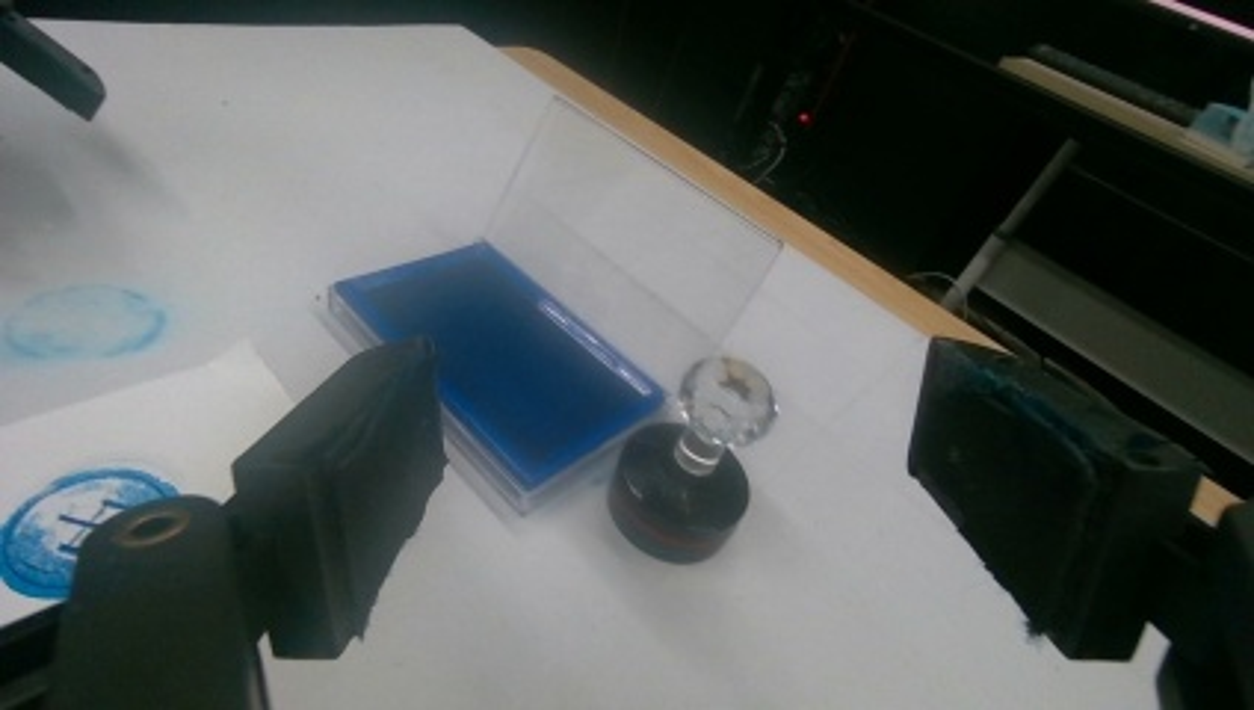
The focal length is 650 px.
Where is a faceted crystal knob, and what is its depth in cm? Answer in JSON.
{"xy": [729, 406], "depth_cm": 21.2}
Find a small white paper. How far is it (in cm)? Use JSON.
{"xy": [146, 442], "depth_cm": 21.8}
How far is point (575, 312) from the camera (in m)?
0.315
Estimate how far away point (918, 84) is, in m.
1.706
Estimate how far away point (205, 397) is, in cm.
23.8
